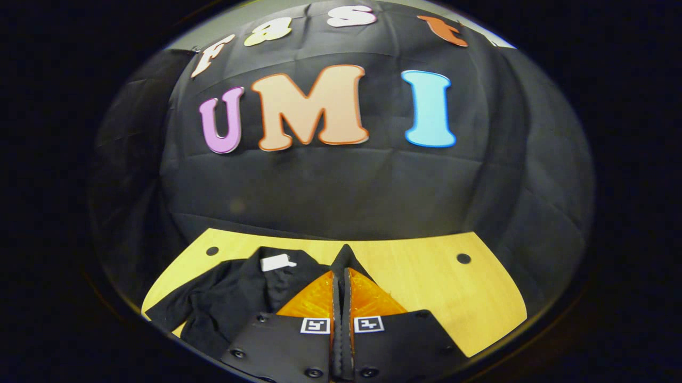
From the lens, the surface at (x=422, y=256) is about forty-five centimetres away.
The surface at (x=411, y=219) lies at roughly fifty-six centimetres from the camera.
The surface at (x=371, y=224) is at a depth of fifty-nine centimetres.
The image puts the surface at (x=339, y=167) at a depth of fifty-two centimetres.
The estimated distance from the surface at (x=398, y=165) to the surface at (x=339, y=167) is eighteen centimetres.
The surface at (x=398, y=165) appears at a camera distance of forty-nine centimetres.
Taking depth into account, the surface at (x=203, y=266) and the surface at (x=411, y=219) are seventy centimetres apart.
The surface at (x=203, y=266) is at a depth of thirty-nine centimetres.
